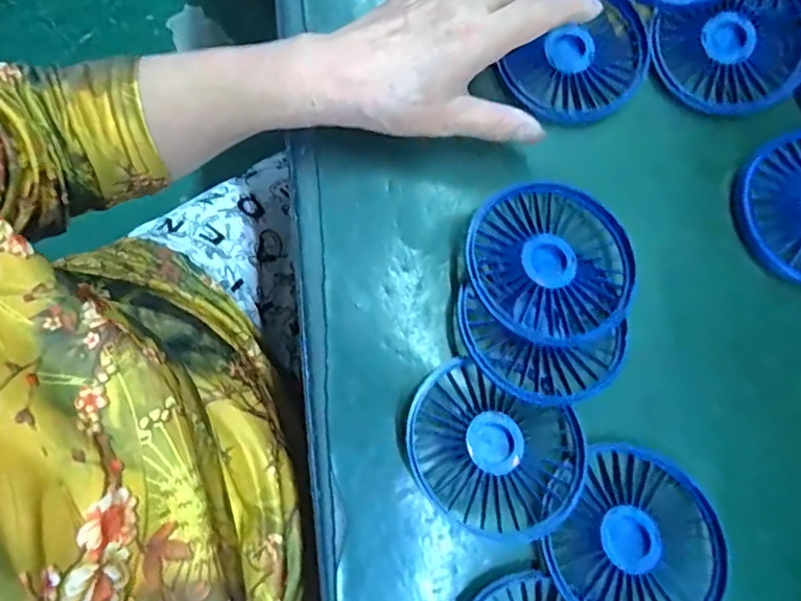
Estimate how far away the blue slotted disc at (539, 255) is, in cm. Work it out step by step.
Endpoints: (465, 263), (635, 263)
Real size ≈ 9.1 cm
Size in pixels = 635 - 465 = 170 px
Focal length ≈ 590 px
Distance = focal length * real size / size in pixels = 590 * 9.1 / 170 = 31.6 cm
